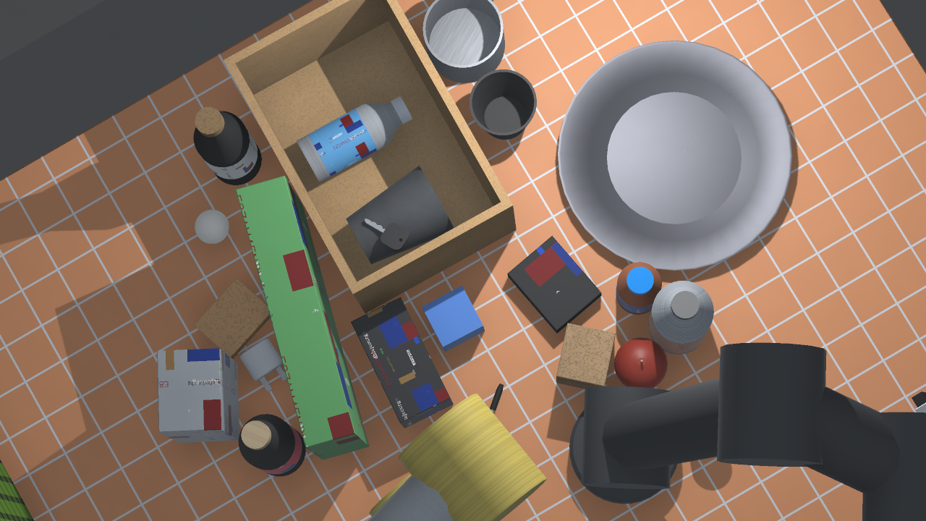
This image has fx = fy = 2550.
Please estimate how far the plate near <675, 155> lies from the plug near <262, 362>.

0.53 meters

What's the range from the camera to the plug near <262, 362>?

2.92 meters

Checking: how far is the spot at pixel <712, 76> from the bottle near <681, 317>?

0.35 meters

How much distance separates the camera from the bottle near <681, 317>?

2.74 meters

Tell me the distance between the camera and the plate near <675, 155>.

2.95 meters

